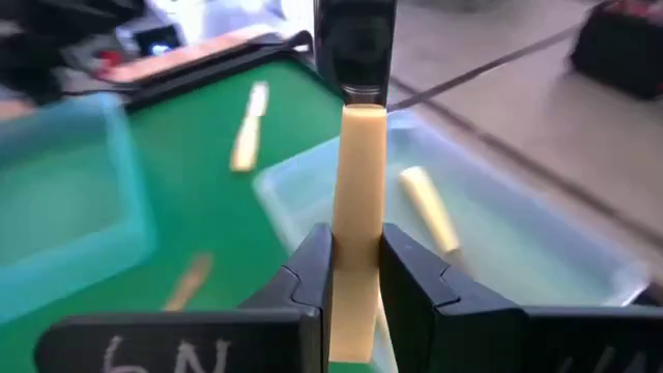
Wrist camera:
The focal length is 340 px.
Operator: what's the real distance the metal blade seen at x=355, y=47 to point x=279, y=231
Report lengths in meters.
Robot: Looks like 0.277 m.
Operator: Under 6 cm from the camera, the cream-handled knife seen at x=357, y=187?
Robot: nope
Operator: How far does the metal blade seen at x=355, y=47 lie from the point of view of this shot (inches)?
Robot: It's roughly 3.7 in from the lens.
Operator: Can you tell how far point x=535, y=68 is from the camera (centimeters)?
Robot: Looks like 225.5 cm.
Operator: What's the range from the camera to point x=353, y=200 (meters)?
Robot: 0.096 m.
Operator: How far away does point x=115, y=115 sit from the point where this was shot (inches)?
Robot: Approximately 17.0 in.
